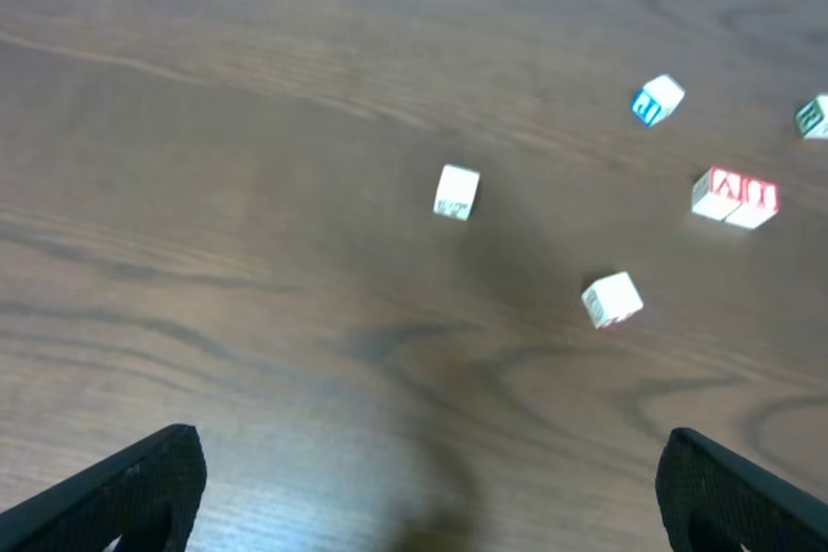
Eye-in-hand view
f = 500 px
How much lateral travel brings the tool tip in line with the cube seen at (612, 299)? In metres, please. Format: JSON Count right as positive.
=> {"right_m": 0.143}
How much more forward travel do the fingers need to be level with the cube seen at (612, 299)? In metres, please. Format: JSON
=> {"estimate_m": 0.267}
